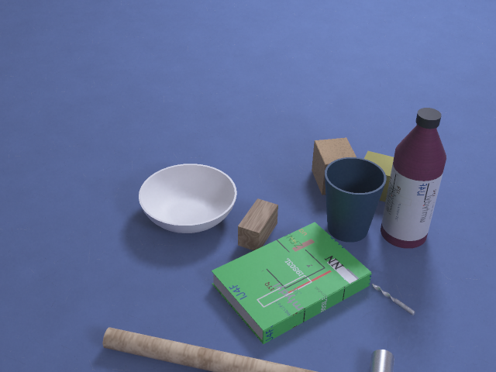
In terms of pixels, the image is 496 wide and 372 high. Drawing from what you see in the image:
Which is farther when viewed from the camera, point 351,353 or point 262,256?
point 262,256

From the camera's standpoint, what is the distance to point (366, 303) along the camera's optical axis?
0.849 meters

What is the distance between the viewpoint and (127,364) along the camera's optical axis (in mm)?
770

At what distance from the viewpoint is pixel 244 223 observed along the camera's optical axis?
2.995ft

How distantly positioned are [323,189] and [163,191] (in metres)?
0.248

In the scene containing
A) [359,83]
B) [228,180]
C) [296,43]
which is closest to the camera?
[228,180]

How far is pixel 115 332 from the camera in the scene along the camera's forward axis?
2.543 feet

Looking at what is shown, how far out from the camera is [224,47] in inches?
55.76

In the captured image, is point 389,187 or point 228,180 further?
point 228,180

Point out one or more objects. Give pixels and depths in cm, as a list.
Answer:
- bowl [187, 198]: 100.6 cm

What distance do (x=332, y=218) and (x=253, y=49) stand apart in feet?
1.995

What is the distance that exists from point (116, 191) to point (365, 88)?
0.548 m

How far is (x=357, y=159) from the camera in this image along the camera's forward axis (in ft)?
3.054

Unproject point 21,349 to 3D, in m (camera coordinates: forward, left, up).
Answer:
(0.786, 0.275, -0.198)

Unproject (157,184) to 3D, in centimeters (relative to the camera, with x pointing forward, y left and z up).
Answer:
(99.4, 13.8, 0.3)

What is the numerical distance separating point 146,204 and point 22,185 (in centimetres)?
22.2

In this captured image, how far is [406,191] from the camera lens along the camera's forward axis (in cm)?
87.1

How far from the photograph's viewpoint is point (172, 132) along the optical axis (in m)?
1.155
